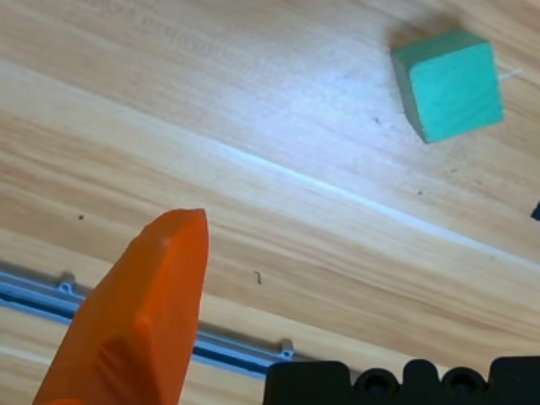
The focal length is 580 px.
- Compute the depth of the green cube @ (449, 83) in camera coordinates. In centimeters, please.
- 26.1 cm.
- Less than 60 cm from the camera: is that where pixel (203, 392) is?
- yes
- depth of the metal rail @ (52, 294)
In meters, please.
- About 0.348 m.
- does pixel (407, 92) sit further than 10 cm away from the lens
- yes
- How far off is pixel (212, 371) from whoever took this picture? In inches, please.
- It's about 14.9 in away.
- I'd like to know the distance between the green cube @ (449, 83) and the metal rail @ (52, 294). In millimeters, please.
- ~247 mm
